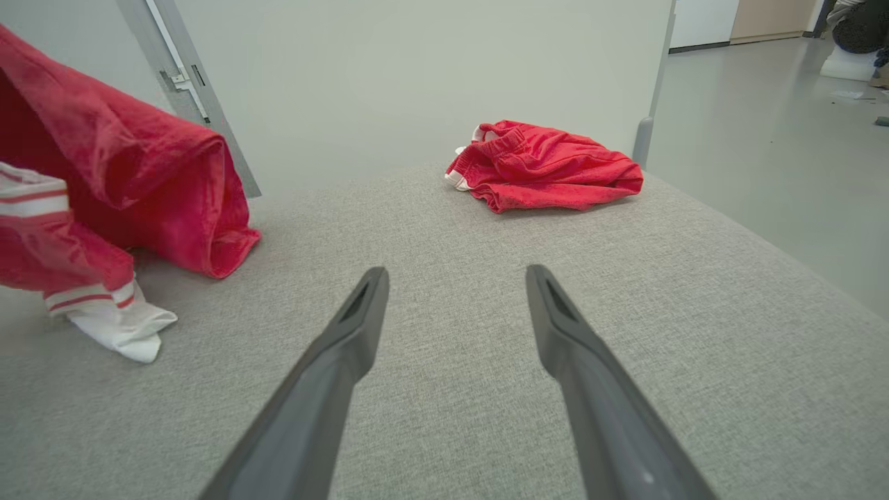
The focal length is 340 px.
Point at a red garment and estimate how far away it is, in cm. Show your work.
Location: (529, 165)
Endpoints: (448, 168), (633, 162)
Apparent size = √((633 - 448)² + (168 - 162)²) = 185 px
Real size ≈ 17.8 cm
Distance = focal length · real size / apparent size = 340 · 17.8 / 185 = 32.7 cm
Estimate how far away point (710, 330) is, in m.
0.20
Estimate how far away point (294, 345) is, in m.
0.22
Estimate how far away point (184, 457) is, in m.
0.17
